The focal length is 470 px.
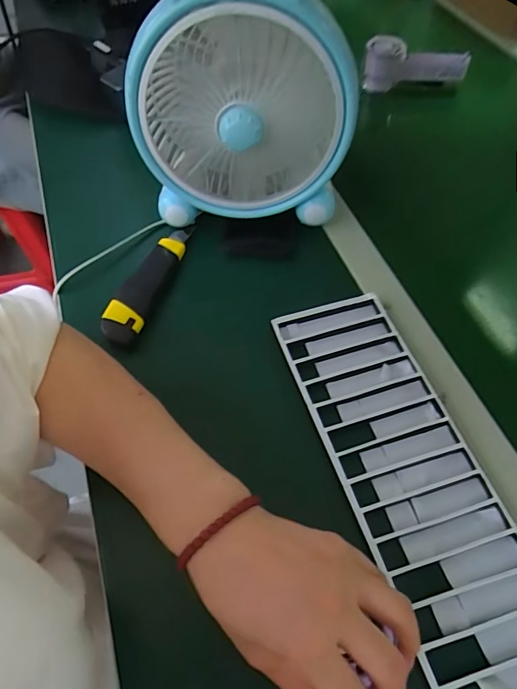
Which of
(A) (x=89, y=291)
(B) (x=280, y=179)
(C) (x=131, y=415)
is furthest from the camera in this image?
(B) (x=280, y=179)

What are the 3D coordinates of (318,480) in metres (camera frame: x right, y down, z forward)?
(0.050, 0.113, 0.392)

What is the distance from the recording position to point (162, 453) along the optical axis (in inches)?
12.34

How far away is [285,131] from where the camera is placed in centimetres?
48.0

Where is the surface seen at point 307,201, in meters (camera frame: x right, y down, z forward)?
(0.053, -0.153, 0.504)

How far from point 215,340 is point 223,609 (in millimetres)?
255

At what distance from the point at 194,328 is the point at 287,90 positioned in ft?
0.770

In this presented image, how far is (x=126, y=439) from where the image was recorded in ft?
1.033

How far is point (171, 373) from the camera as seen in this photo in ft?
1.477

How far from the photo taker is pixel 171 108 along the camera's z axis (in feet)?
1.594

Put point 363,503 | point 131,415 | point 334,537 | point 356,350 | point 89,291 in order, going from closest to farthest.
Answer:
point 334,537
point 131,415
point 363,503
point 356,350
point 89,291

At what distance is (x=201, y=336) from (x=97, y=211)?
30.5 cm

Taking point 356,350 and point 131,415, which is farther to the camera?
point 356,350

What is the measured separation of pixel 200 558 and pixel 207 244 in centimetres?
34.6

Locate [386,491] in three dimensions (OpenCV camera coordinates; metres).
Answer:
(0.101, 0.116, 0.372)

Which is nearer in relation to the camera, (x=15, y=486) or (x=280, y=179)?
(x=15, y=486)

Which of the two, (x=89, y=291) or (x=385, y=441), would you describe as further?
(x=89, y=291)

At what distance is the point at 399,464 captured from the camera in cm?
38.2

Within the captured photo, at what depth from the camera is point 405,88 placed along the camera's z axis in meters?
0.706

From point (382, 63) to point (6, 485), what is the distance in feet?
2.323

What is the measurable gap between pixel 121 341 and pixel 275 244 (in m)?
0.198

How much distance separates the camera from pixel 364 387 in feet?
1.388

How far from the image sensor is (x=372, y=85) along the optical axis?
0.697m
